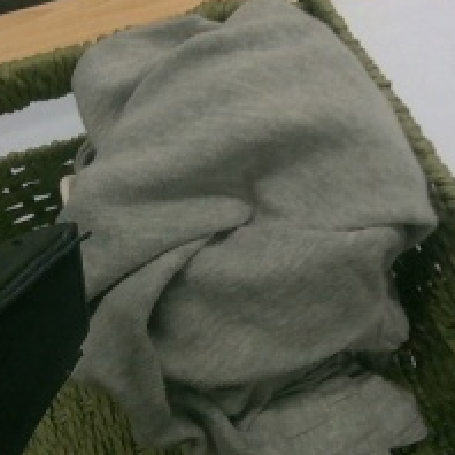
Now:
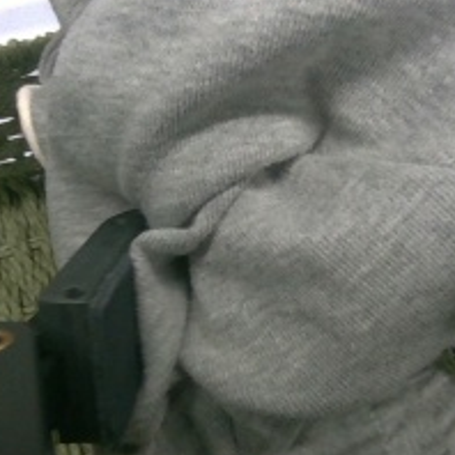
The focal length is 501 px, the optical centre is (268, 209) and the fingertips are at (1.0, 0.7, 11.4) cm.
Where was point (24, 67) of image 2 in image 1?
[61, 159]
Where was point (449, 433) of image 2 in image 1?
[380, 415]
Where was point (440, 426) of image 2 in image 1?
[373, 410]
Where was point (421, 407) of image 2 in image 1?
[359, 397]
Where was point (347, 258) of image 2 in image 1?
[272, 286]
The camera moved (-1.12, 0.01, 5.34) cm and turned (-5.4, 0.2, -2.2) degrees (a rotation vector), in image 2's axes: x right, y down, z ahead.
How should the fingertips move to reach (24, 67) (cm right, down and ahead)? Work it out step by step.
Match in image 1: (61, 159)
Lens distortion: small
Corrected for the turn = (61, 159) rotated by (5.4, -0.2, 2.2) degrees = (59, 102)
Parallax in x = 59 - 24 = 35 px
Pixels from centre = 59 - 268 = -209 px
Depth = (focal length · move right - pixels from centre · move ahead) / parallax = (501 · (-1.12) - (-209) · 5.34) / 35 = (-561.12 - (-1116.06)) / 35 = 554.94 / 35 = 15.9 cm
Right of the camera = (x - centre x) · depth / focal length = (24 - 268) · 15.9 / 501 = -7.7 cm
Down from the camera = (y - centre y) · depth / focal length = (67 - 209) · 15.9 / 501 = -4.5 cm
From the fingertips = (right, down, depth) - fingertips = (-7.7, -4.5, 15.9) - (1.0, 0.7, 11.4) = (-8.7, -5.2, 4.5) cm
Would the fingertips close on that exact spot? no
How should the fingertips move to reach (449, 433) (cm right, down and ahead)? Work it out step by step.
Match in image 1: (380, 415)
Lens distortion: small
Corrected for the turn = (380, 415) rotated by (5.4, -0.2, 2.2) degrees = (368, 365)
Parallax in x = 368 - 449 = -81 px
Pixels from centre = 368 - 268 = 100 px
Depth = (focal length · move right - pixels from centre · move ahead) / parallax = (501 · (-1.12) - 100 · 5.34) / (-81) = (-561.12 - 534) / (-81) = -1095.12 / (-81) = 13.5 cm
Right of the camera = (x - centre x) · depth / focal length = (449 - 268) · 13.5 / 501 = 4.9 cm
Down from the camera = (y - centre y) · depth / focal length = (433 - 209) · 13.5 / 501 = 6.0 cm
From the fingertips = (right, down, depth) - fingertips = (4.9, 6.0, 13.5) - (1.0, 0.7, 11.4) = (3.9, 5.3, 2.1) cm
Would the fingertips close on that exact spot? no
